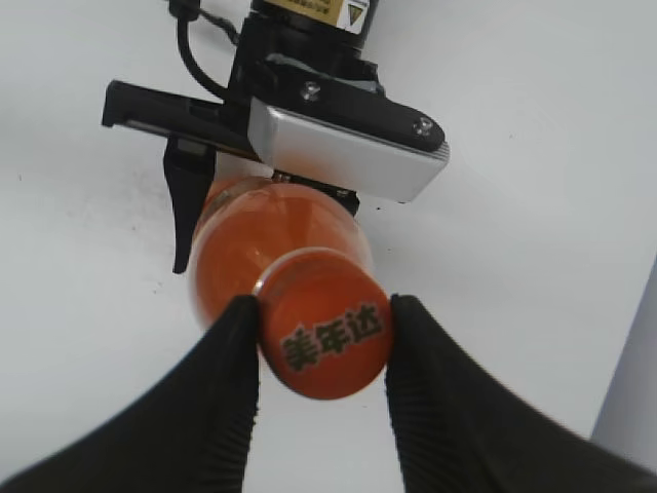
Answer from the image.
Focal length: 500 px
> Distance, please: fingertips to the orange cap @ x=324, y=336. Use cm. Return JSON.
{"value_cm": 1.8}
